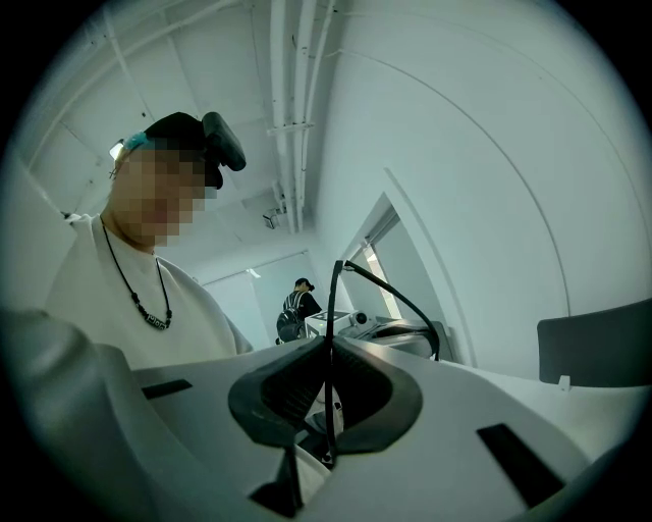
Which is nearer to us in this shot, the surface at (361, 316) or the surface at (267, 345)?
the surface at (361, 316)
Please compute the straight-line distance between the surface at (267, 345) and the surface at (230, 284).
approximately 1.16 m
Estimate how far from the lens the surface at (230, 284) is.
approximately 2.32 m
